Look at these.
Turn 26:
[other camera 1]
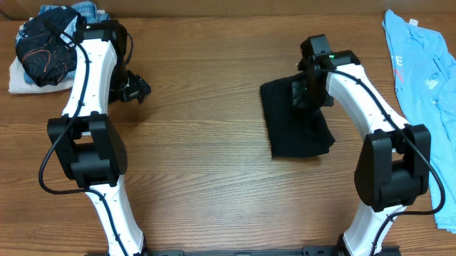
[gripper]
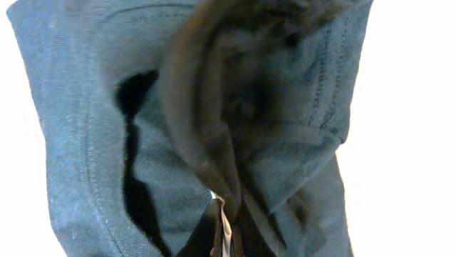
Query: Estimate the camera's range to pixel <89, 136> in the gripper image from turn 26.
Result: 15.5 cm
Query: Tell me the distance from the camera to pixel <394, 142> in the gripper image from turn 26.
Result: 15.8 cm
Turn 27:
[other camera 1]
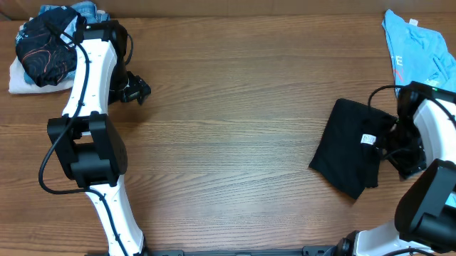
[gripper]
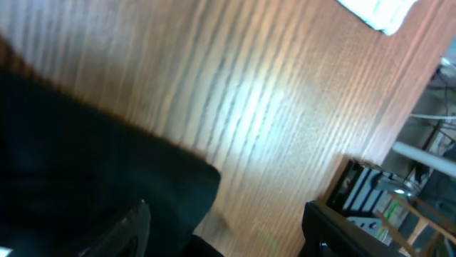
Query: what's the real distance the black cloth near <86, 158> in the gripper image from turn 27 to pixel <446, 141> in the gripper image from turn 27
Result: 203.8 cm
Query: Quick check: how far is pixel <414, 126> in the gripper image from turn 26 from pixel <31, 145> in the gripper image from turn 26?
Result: 26.9 cm
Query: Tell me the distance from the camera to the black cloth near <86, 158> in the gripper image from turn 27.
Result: 14.6 cm
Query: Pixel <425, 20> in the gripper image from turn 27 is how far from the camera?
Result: 21.7 cm
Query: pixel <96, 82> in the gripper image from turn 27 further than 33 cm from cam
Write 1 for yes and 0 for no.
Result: 0
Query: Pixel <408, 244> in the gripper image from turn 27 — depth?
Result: 137.4 cm
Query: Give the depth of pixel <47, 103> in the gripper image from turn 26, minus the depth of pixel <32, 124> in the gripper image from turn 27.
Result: 2.2 cm
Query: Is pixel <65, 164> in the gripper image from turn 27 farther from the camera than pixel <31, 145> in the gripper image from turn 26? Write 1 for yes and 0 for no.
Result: 0
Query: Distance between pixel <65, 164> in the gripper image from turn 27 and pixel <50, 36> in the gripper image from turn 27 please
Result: 7.4 cm
